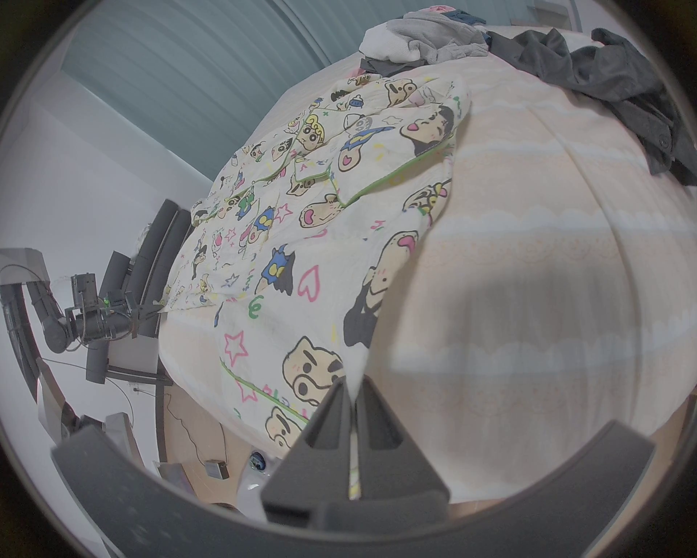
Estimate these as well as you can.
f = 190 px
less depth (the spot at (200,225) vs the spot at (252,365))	The spot at (252,365)
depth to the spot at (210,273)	23.8 cm
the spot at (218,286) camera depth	21.0 cm
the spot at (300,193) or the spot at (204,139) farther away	The spot at (204,139)
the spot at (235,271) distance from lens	20.1 cm
